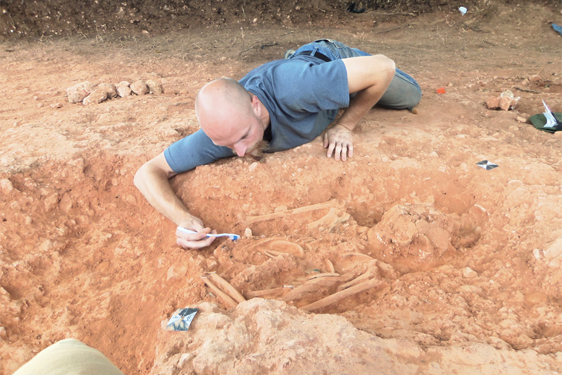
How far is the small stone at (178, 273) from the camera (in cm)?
174.3
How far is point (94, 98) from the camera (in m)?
3.482
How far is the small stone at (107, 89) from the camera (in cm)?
356.4
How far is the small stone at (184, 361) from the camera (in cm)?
115.3
